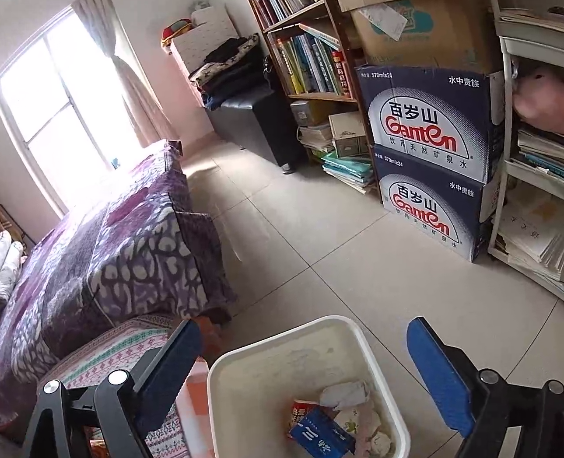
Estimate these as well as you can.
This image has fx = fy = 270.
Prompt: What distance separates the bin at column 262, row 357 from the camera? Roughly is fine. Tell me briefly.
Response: Looking through the camera, the bin at column 262, row 357 is about 36 cm away.

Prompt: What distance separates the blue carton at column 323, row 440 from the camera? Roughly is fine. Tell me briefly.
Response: Looking through the camera, the blue carton at column 323, row 440 is about 36 cm away.

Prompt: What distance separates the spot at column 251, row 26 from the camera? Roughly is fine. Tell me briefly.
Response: Looking through the camera, the spot at column 251, row 26 is about 143 cm away.

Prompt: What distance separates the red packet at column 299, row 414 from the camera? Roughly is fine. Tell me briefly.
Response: Looking through the camera, the red packet at column 299, row 414 is about 42 cm away.

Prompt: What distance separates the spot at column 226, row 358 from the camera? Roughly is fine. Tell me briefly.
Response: Looking through the camera, the spot at column 226, row 358 is about 35 cm away.

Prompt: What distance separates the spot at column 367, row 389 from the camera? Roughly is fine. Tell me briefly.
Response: Looking through the camera, the spot at column 367, row 389 is about 41 cm away.

